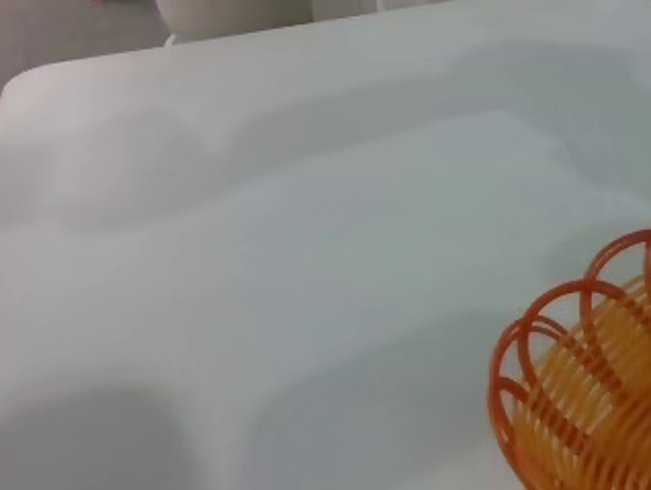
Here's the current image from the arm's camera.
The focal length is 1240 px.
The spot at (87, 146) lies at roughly 63 cm from the camera.
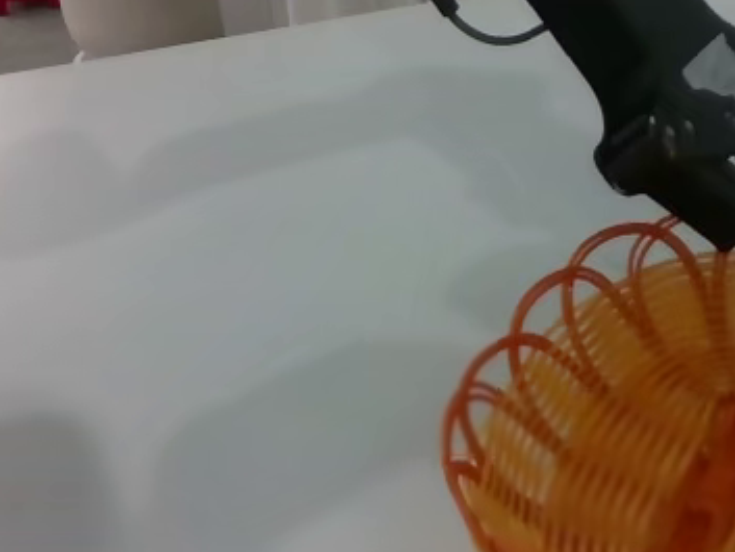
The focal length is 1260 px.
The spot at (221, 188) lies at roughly 56 cm from the camera.
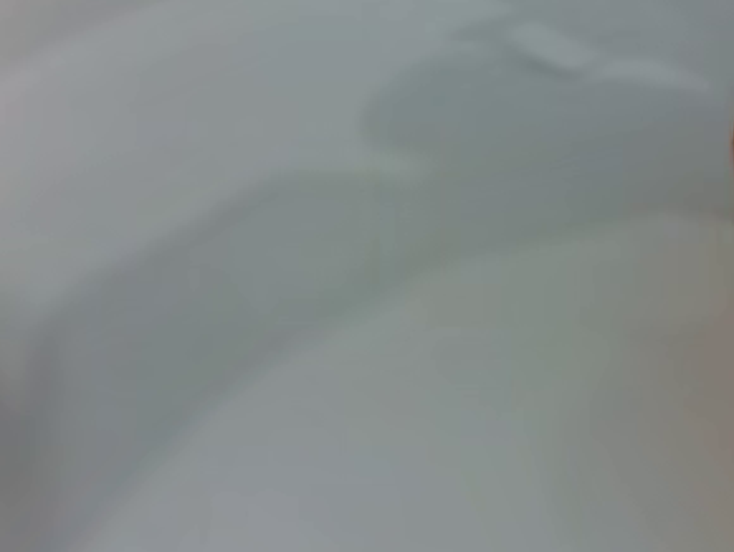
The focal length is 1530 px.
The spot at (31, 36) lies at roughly 54 cm from the camera.
